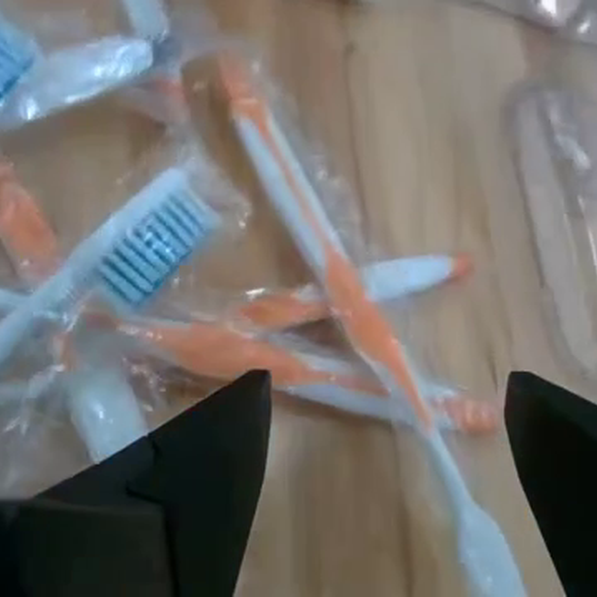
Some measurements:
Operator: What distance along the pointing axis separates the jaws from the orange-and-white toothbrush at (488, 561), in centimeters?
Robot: 0.6
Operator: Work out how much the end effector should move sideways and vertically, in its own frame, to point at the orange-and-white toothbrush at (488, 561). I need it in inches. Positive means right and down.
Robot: [1.0, 2.0]
